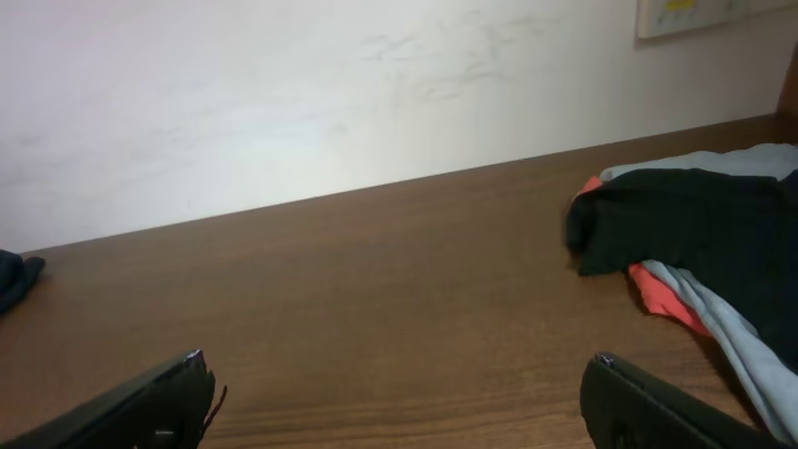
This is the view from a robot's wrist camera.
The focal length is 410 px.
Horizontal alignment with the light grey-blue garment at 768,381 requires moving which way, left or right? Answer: right
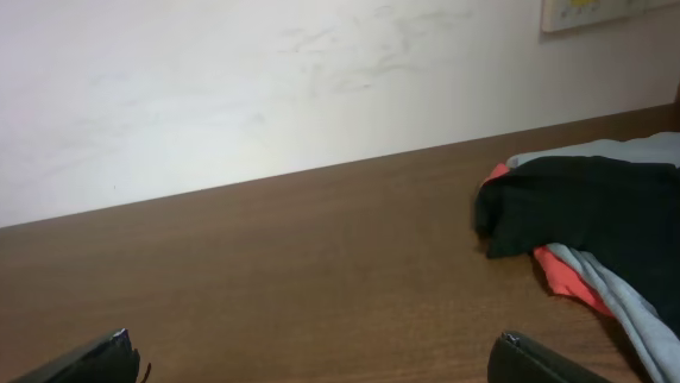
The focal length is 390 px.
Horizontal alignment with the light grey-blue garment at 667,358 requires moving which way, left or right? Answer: right
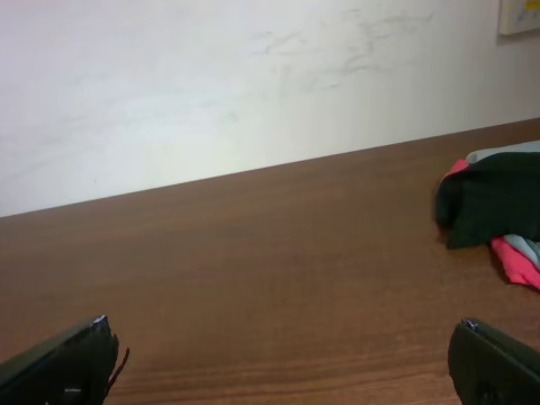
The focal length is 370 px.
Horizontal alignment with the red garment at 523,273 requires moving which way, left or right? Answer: right
